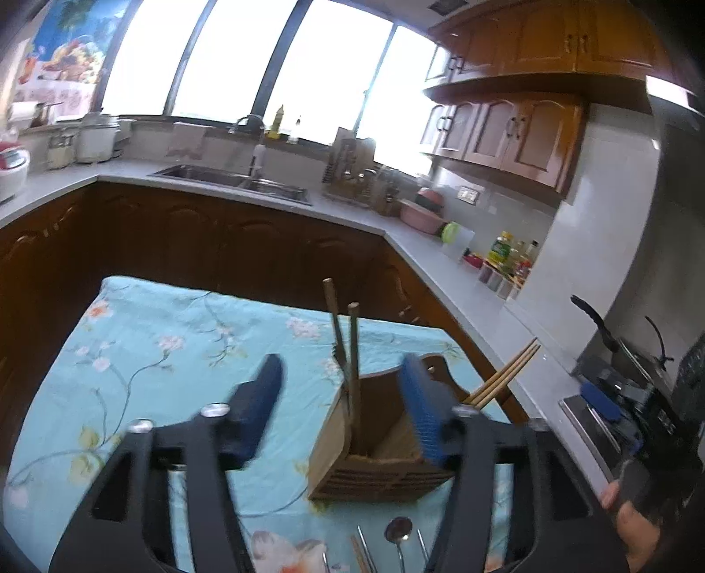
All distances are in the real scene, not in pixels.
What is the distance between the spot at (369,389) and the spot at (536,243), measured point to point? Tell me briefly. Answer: Roughly 1121mm in a straight line.
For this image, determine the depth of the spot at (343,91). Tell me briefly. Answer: About 1440mm from the camera.
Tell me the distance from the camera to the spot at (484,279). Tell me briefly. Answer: Maybe 1004mm.
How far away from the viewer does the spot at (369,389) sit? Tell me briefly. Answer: The camera is 223mm from the spot at (369,389).
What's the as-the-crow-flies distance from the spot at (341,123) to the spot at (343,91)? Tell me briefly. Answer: It's about 234mm.
